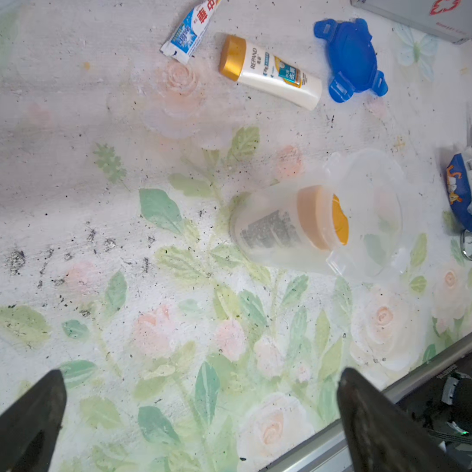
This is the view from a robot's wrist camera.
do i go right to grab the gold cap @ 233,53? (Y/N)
Y
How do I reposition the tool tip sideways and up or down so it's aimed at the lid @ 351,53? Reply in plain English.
Approximately 0.191 metres to the right and 0.102 metres up.
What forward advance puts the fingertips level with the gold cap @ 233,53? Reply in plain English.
0.276 metres or so.
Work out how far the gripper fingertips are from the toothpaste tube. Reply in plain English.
About 0.286 metres straight-line.
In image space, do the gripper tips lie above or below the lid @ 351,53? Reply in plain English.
In the frame, the gripper tips are below the lid @ 351,53.
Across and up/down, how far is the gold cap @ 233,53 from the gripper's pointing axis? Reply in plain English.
The alignment correction needed for the gold cap @ 233,53 in the gripper frame is 0.029 metres to the right and 0.099 metres up.
